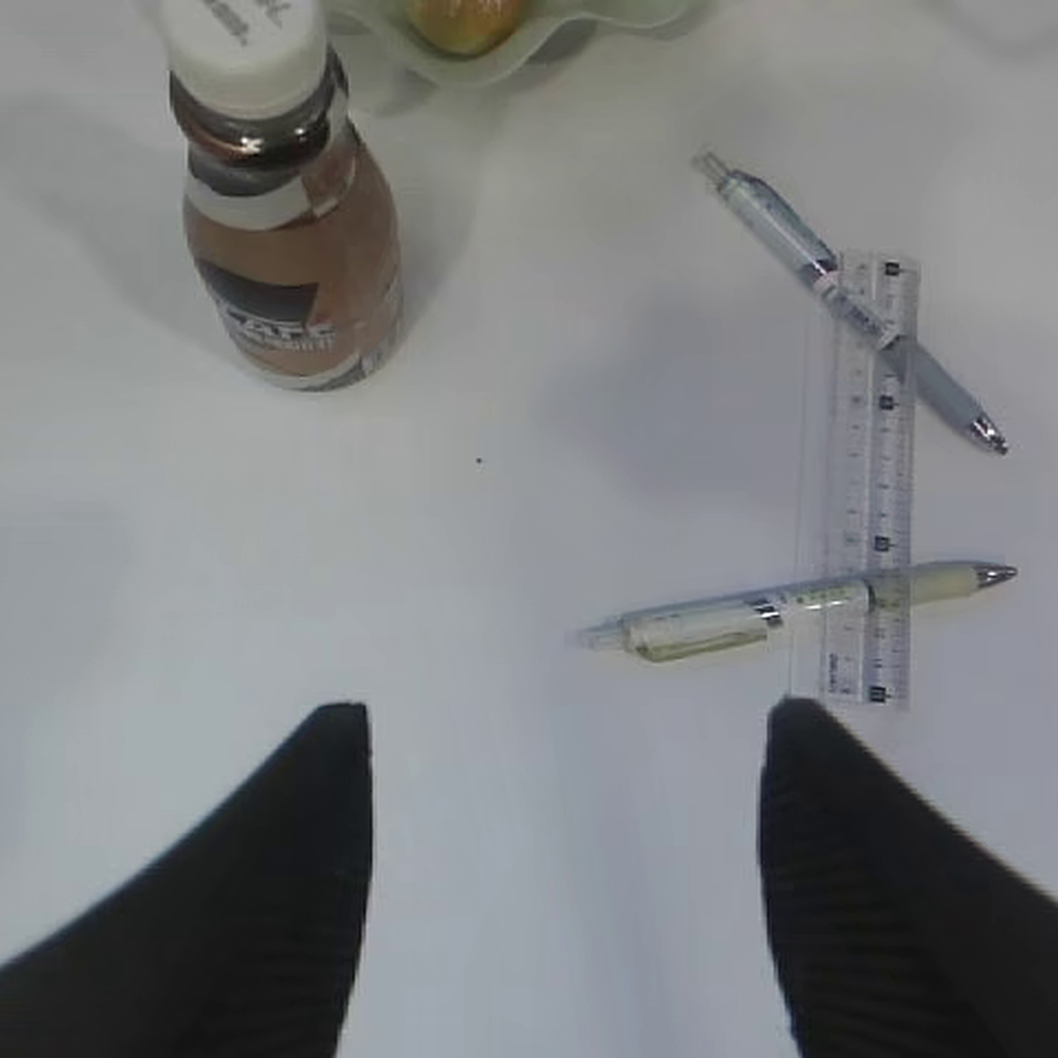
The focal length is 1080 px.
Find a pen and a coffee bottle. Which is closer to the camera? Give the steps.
Pen: pixel (750, 197), depth ≈ 39.3 cm
Coffee bottle: pixel (289, 208), depth ≈ 25.6 cm
Comparison: 25.6 < 39.3
Answer: coffee bottle
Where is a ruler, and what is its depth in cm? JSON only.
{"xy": [871, 386], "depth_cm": 38.3}
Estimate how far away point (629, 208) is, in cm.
39.2
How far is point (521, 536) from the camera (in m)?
0.361
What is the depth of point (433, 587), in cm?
35.4
